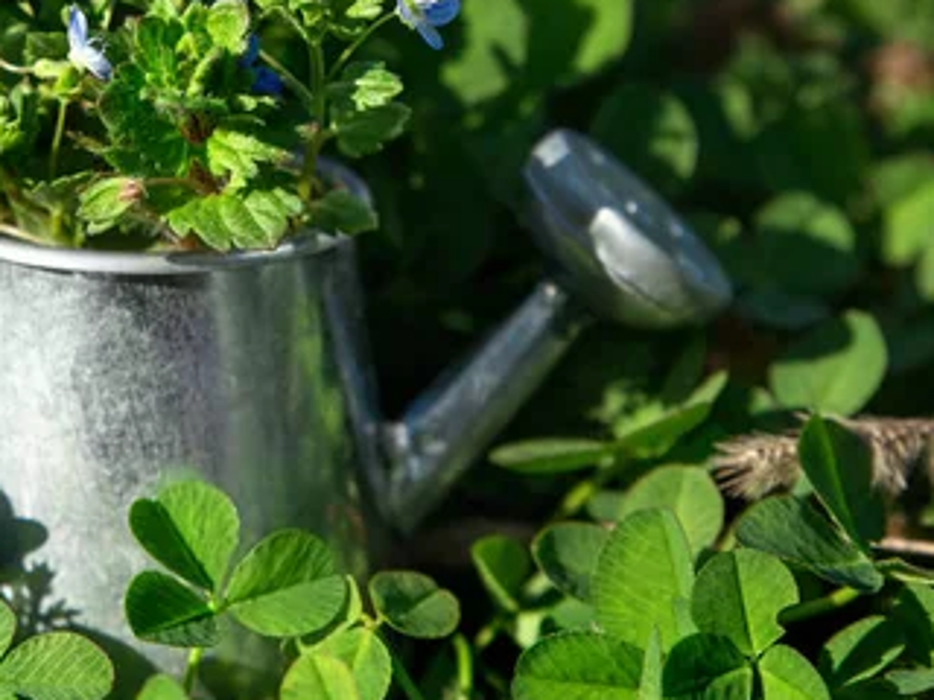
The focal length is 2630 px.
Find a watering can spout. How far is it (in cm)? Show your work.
Location: (532, 339)
Edge pixels: (380, 508), (658, 196)
Apparent span = √((658 - 380)² + (508 - 196)²) = 418 px
True span ≈ 4.8 cm
Depth = focal length × true span / apparent span = 2630 × 4.8 / 418 = 30.2 cm
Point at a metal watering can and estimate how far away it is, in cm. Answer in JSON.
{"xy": [217, 366], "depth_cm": 28.1}
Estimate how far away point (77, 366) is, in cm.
28.0
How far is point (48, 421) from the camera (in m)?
0.283
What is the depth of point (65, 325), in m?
0.279
